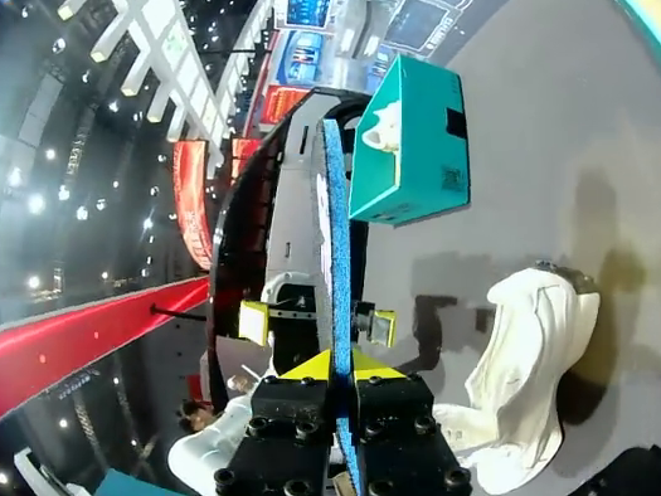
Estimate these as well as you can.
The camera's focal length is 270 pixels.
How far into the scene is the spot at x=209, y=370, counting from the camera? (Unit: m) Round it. 2.7 m
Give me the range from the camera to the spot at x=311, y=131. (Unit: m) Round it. 2.7 m
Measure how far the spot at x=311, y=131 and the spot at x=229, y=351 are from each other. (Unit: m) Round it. 2.6 m
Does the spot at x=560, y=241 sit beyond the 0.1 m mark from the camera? yes
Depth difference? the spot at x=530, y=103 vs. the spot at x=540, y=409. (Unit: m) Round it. 0.1 m
